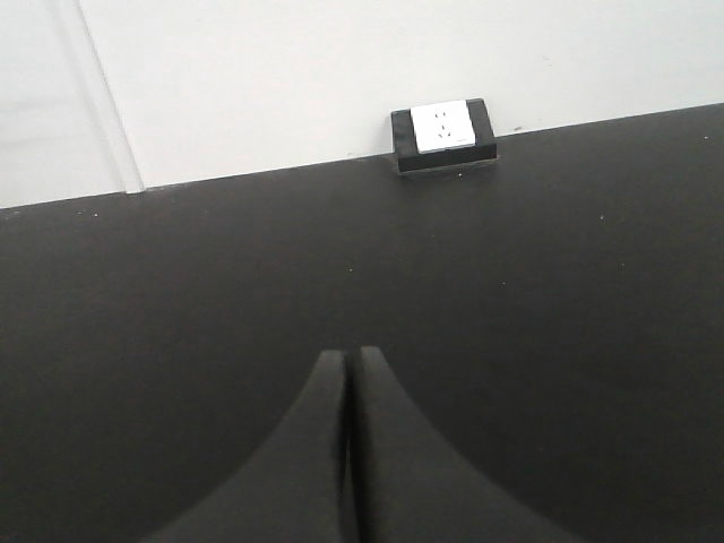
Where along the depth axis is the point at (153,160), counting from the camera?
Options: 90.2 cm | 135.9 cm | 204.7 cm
90.2 cm
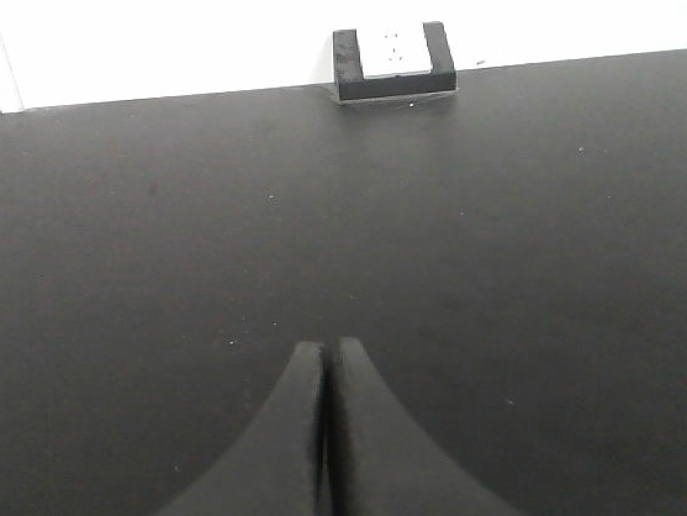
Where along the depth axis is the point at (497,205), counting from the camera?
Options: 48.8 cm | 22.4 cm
48.8 cm
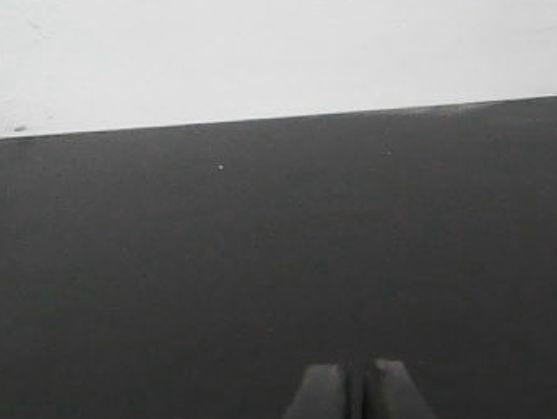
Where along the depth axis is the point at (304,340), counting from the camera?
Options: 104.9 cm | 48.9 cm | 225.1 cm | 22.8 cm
48.9 cm
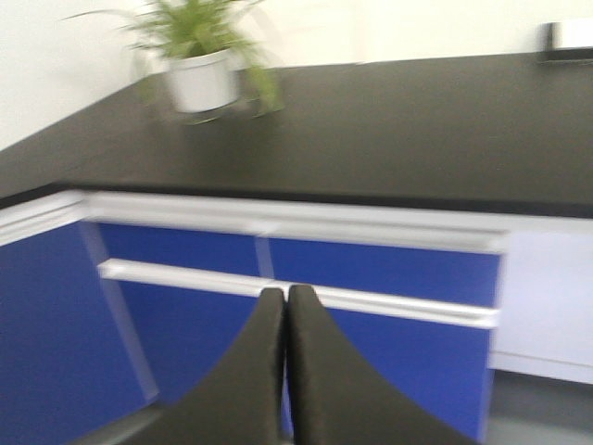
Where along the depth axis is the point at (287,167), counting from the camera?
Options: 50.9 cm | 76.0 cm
76.0 cm
